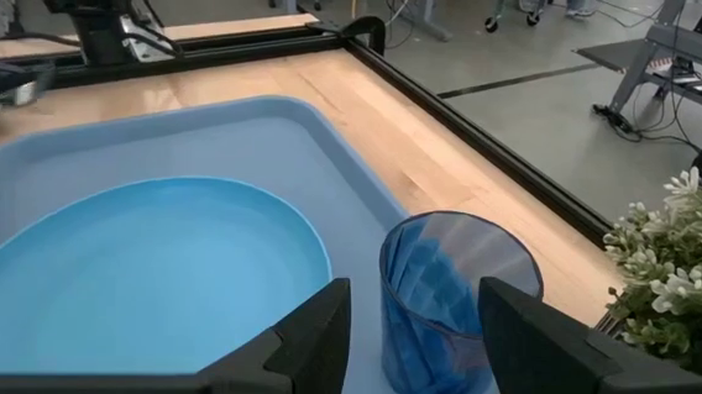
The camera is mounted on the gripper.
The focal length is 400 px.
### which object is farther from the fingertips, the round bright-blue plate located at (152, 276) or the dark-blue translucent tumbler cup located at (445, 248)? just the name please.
The round bright-blue plate

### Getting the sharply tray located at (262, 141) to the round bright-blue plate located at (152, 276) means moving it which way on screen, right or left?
Left

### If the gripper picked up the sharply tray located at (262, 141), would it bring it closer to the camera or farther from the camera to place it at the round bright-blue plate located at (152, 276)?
Closer

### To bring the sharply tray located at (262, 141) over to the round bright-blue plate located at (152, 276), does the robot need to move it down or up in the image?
Down

